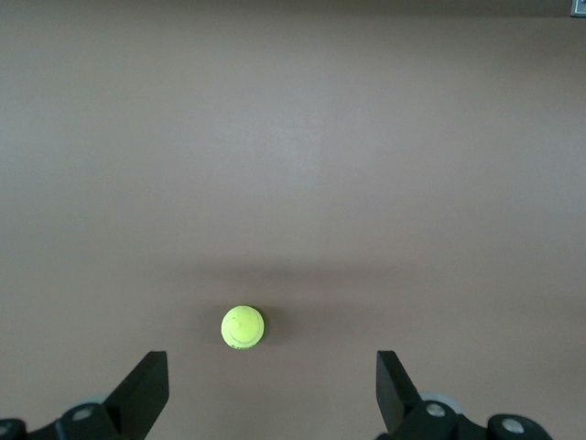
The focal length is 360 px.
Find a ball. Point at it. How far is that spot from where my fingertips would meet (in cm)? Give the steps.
Where the fingertips would meet: at (273, 358), depth ≈ 16.4 cm
Ball: at (243, 327), depth ≈ 53.1 cm
Ahead = object depth - fingertip depth = 53.1 - 16.4 = 36.7 cm
Right of the fingertips ≈ -6.9 cm
Down from the fingertips ≈ 9.3 cm
Total distance = √(ahead² + right² + down²) = √(36.7² + (-6.9)² + 9.3²) = 38.5 cm
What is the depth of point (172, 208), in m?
0.570
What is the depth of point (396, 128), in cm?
56.2
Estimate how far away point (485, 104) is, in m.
0.559
